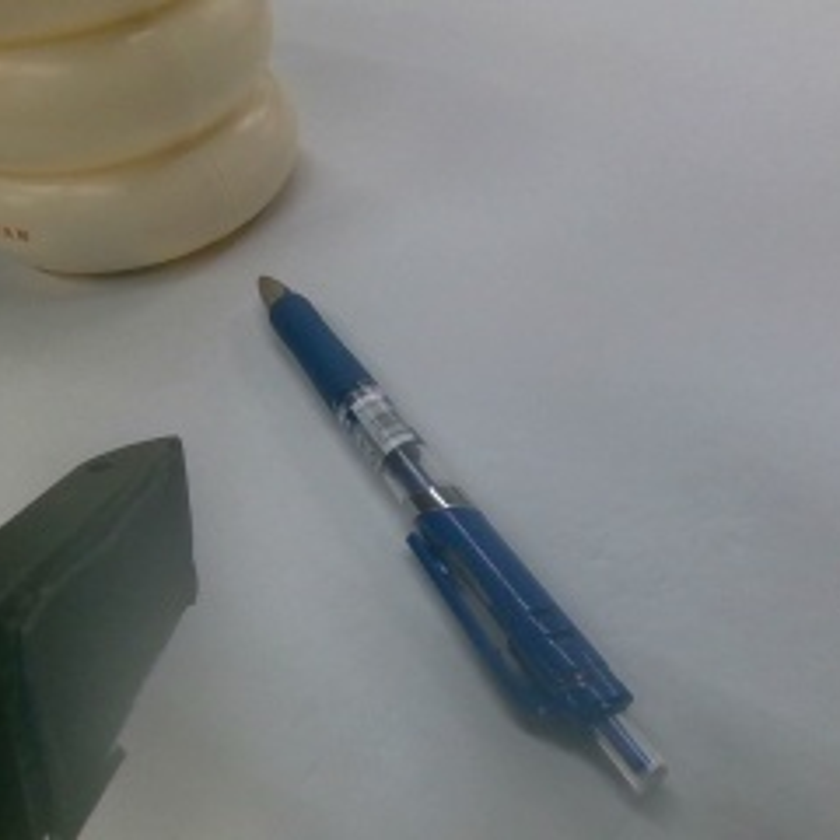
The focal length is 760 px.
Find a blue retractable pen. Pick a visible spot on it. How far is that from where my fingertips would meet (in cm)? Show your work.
Where the fingertips would meet: pixel (513, 463), depth ≈ 11.2 cm
Blue retractable pen: pixel (449, 526), depth ≈ 14.0 cm
Ahead = object depth - fingertip depth = 14.0 - 11.2 = 2.8 cm
Right of the fingertips ≈ -1.0 cm
Down from the fingertips ≈ 1.3 cm
Total distance = sqrt(ahead^2 + right^2 + down^2) = sqrt(2.8^2 + (-1.0)^2 + 1.3^2) = 3.2 cm
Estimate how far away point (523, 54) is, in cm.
29.4
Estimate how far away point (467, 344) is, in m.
0.187
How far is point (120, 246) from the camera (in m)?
0.203
